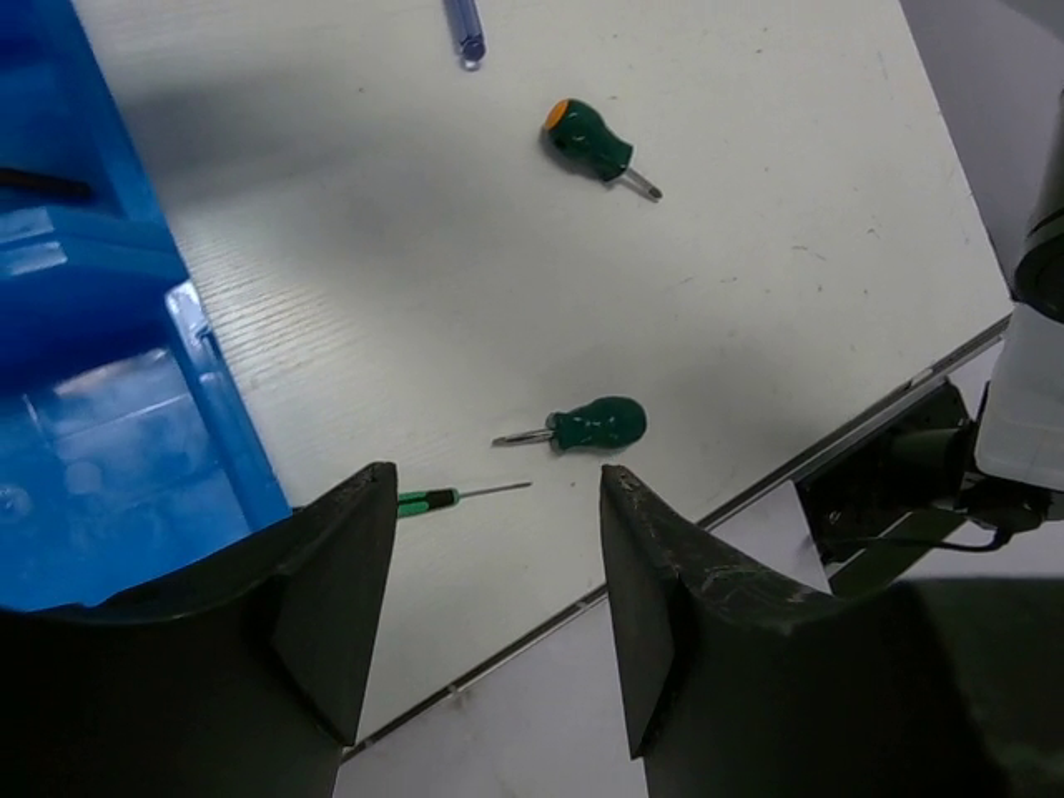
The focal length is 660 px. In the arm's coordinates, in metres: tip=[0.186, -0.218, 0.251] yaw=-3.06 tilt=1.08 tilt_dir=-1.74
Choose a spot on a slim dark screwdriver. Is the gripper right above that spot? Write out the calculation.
Slim dark screwdriver: at (449, 496)
Where the gripper would land: (332, 489)
Offset right in the picture ~ 0.066 m
Offset up in the picture ~ -0.003 m
Picture right, in the arm's axes = (cos(yaw), sin(yaw)) = (cos(-3.06), sin(-3.06)) = (-0.997, -0.082)
Picture up, in the arm's axes = (-sin(yaw), cos(yaw)) = (0.082, -0.997)
Move = offset right * picture right + offset up * picture up = 0.066 * (-0.997, -0.082) + (-0.003) * (0.082, -0.997) = (-0.066, -0.002) m
Goal = tip + move = (0.186, -0.218) + (-0.066, -0.002) = (0.120, -0.220) m
Distance to move = sqrt((-0.066)**2 + (-0.002)**2) = 0.066 m
Lined up (within 0.02 m)? 0.066 >= 0.02, so no
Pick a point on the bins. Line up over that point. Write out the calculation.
Bins: at (102, 358)
Where the gripper would land: (332, 489)
Offset right in the picture ~ -0.117 m
Offset up in the picture ~ 0.064 m
Picture right, in the arm's axes = (cos(yaw), sin(yaw)) = (cos(-3.06), sin(-3.06)) = (-0.997, -0.082)
Picture up, in the arm's axes = (-sin(yaw), cos(yaw)) = (0.082, -0.997)
Move = offset right * picture right + offset up * picture up = -0.117 * (-0.997, -0.082) + 0.064 * (0.082, -0.997) = (0.122, -0.054) m
Goal = tip + move = (0.186, -0.218) + (0.122, -0.054) = (0.308, -0.272) m
Distance to move = sqrt(0.122**2 + (-0.054)**2) = 0.133 m
Lined up to begin with (within 0.02 m)? 0.133 >= 0.02, so no
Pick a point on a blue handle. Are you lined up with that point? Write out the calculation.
Blue handle: at (466, 30)
Where the gripper would land: (332, 489)
Offset right in the picture ~ 0.066 m
Offset up in the picture ~ 0.290 m
Picture right, in the arm's axes = (cos(yaw), sin(yaw)) = (cos(-3.06), sin(-3.06)) = (-0.997, -0.082)
Picture up, in the arm's axes = (-sin(yaw), cos(yaw)) = (0.082, -0.997)
Move = offset right * picture right + offset up * picture up = 0.066 * (-0.997, -0.082) + 0.290 * (0.082, -0.997) = (-0.042, -0.295) m
Goal = tip + move = (0.186, -0.218) + (-0.042, -0.295) = (0.144, -0.513) m
Distance to move = sqrt((-0.042)**2 + (-0.295)**2) = 0.298 m
Lined up (within 0.02 m)? 0.298 >= 0.02, so no
